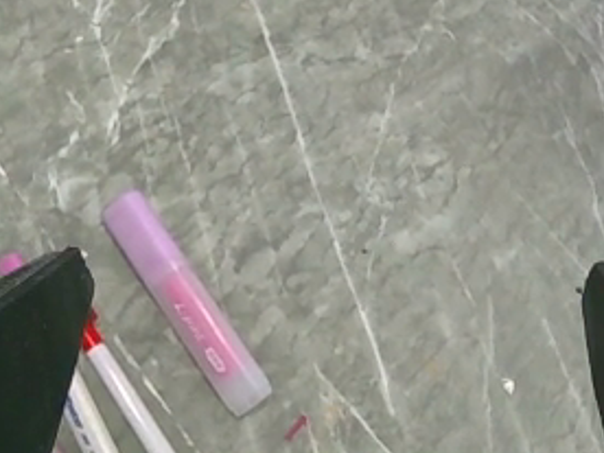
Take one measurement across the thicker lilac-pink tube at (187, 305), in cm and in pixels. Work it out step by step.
Real span ~ 11.6 cm
Edge pixels: (117, 199), (254, 405)
Span in pixels = sqrt((254 - 117)**2 + (405 - 199)**2) = 247 px
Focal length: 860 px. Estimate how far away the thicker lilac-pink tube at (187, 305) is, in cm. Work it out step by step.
Depth = focal length * real span / span in pixels = 860 * 11.6 / 247 = 40.4 cm
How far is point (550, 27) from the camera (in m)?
0.697
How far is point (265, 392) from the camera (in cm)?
39.4
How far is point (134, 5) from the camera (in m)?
0.496
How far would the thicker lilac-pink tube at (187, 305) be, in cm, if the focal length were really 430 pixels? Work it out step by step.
Depth = focal length * real span / span in pixels = 430 * 11.6 / 247 = 20.2 cm
